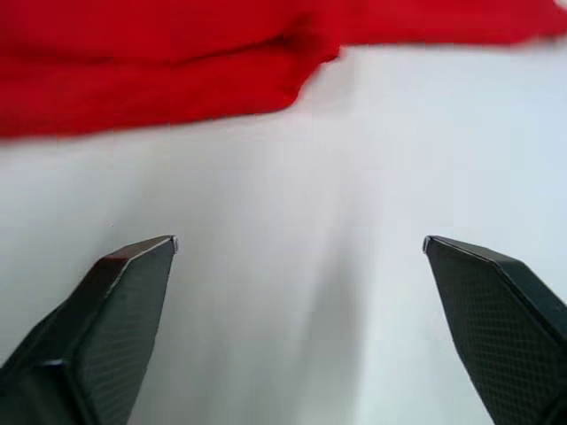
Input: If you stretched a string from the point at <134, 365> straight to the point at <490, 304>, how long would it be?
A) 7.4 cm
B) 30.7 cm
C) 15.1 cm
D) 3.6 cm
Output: A
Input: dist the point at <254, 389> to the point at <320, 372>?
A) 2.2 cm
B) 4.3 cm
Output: A
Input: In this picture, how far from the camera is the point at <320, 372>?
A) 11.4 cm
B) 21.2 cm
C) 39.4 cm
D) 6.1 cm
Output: A
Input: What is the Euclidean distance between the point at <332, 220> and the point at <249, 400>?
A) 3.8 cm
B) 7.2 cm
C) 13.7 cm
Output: B
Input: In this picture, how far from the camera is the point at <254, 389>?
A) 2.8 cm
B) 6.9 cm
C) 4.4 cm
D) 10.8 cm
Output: D
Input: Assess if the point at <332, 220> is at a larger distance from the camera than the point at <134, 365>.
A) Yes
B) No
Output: A
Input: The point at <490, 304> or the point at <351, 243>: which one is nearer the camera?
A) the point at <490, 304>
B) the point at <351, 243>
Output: A
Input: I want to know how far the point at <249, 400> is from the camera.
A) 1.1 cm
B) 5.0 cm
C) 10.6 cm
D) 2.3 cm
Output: C
